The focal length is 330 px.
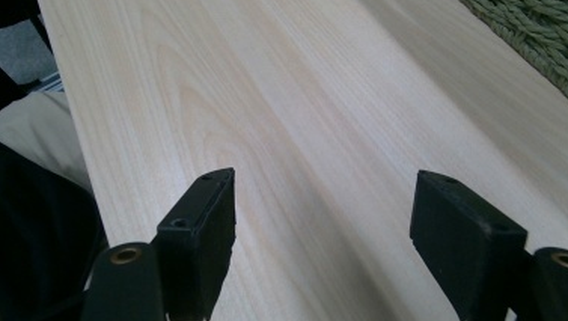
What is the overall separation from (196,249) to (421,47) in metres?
0.16

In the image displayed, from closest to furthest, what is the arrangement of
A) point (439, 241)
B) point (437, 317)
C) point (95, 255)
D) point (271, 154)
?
point (439, 241) → point (437, 317) → point (271, 154) → point (95, 255)

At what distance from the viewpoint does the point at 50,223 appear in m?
0.27

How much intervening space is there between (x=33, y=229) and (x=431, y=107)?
0.989 ft

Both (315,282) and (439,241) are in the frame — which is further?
(315,282)

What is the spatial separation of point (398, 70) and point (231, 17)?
11.2 cm

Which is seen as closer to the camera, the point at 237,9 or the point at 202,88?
the point at 202,88

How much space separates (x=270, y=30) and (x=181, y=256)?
16.6 cm

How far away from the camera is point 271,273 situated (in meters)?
0.14

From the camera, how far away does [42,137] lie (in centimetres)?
31.2

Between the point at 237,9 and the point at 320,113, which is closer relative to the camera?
the point at 320,113

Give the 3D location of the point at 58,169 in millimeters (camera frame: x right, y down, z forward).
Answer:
(-211, 9, 309)

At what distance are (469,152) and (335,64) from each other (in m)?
0.08

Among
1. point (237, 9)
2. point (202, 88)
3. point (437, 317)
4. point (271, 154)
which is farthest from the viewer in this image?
point (237, 9)

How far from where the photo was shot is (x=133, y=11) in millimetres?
234

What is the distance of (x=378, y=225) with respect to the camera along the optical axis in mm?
142

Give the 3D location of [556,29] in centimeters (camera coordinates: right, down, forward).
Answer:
(11.7, -5.6, 13.8)

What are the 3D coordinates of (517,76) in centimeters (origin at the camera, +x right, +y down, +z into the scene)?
(11.4, -4.1, 15.7)

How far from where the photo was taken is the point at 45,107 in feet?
1.05

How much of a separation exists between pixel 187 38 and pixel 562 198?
0.709 feet

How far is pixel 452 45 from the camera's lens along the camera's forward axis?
171 millimetres

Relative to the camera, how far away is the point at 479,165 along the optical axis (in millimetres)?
144

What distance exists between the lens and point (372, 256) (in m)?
0.14
